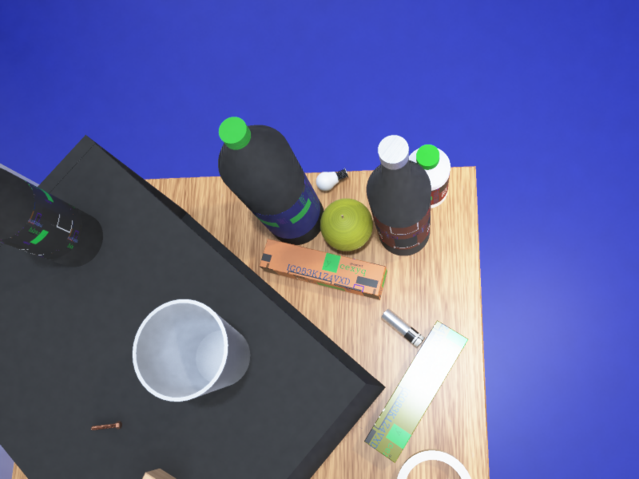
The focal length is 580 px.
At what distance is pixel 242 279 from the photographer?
58.2 centimetres

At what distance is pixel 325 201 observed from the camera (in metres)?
0.89

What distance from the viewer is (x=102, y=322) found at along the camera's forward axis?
0.60m

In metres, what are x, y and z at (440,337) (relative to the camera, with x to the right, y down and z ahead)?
(0.161, 0.130, 0.769)

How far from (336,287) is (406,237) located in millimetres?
138

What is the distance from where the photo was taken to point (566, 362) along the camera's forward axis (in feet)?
4.48

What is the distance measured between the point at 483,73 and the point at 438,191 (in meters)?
0.94

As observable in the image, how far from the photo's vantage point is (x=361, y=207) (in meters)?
0.81

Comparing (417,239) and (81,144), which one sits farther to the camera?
(417,239)

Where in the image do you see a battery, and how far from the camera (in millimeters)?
(402, 327), 801 millimeters

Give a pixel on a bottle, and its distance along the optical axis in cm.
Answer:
[399,199], 64.1 cm

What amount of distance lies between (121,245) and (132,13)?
4.905ft

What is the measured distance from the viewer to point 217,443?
1.786ft

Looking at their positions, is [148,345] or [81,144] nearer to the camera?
[148,345]

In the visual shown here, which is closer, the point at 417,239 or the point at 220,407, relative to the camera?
the point at 220,407

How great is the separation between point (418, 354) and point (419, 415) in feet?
0.25

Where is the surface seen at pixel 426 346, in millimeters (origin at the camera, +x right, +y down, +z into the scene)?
(143, 142, 769)

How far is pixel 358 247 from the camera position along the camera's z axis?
0.82 metres

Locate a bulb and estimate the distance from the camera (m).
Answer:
(330,179), 0.869 m

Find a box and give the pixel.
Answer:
(323, 268)

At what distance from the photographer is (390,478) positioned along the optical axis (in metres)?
0.77
